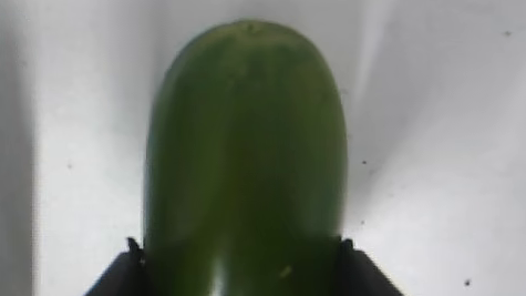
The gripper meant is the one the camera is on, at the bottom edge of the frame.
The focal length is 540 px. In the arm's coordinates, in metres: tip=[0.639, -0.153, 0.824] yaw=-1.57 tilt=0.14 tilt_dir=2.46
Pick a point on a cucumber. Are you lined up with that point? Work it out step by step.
Cucumber: at (243, 149)
Where the gripper would land: (239, 286)
Error right in the image ~ 0.000 m
Error up in the image ~ 0.036 m
Image right, in the arm's axes = (cos(yaw), sin(yaw)) = (cos(-1.57), sin(-1.57)) = (0.001, -1.000)
Image up, in the arm's axes = (-sin(yaw), cos(yaw)) = (1.000, 0.001)
Move = error right * image right + error up * image up = 0.000 * (0.001, -1.000) + 0.036 * (1.000, 0.001) = (0.036, 0.000) m
Goal = tip + move = (0.639, -0.153) + (0.036, 0.000) = (0.675, -0.153) m
Distance to move = sqrt(0.036**2 + 0.000**2) = 0.036 m
Lined up (within 0.02 m)? 0.036 >= 0.02, so no
